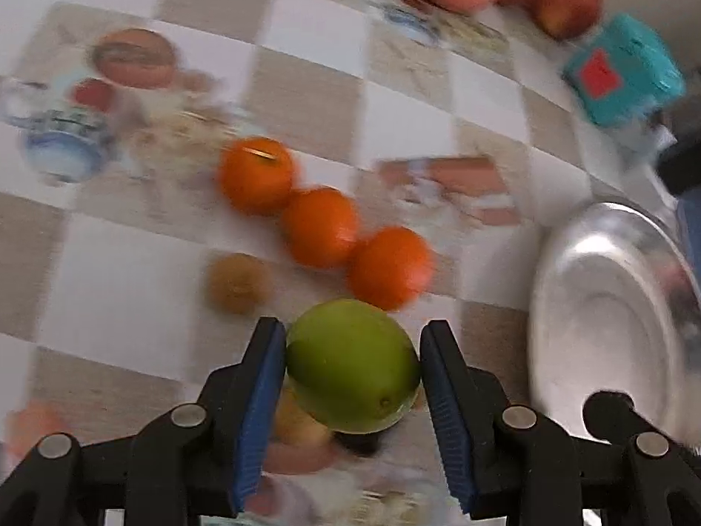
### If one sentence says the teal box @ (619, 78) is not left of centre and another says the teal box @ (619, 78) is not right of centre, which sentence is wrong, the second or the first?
the second

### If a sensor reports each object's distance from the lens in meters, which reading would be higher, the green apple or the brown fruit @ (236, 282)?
the brown fruit

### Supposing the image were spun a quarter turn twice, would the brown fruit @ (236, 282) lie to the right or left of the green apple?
right

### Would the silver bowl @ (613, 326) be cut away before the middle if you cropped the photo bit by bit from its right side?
yes

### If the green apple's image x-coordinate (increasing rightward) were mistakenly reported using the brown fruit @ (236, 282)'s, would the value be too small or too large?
too small

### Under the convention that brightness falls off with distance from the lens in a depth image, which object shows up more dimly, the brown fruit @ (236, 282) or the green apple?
the brown fruit

